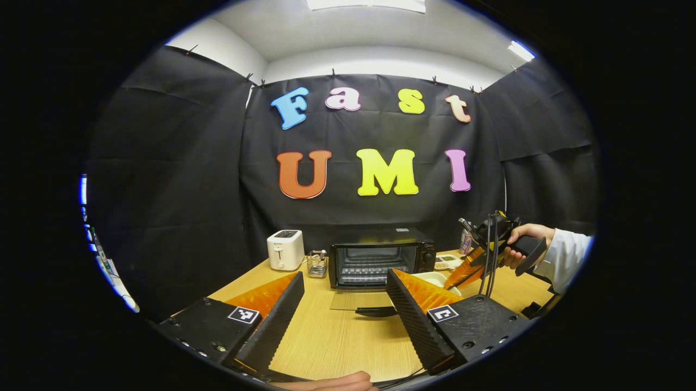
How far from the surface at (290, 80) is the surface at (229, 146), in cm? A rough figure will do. Roughly 70 centimeters.
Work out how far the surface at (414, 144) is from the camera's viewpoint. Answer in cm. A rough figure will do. Somewhere near 92 centimeters.
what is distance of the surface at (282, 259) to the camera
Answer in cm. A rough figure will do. Looks like 63 centimeters.
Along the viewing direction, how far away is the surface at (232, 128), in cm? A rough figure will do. Close to 79 centimeters.
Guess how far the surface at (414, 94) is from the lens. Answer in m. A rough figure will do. Somewhere near 0.91 meters.
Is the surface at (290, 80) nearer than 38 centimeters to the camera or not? no
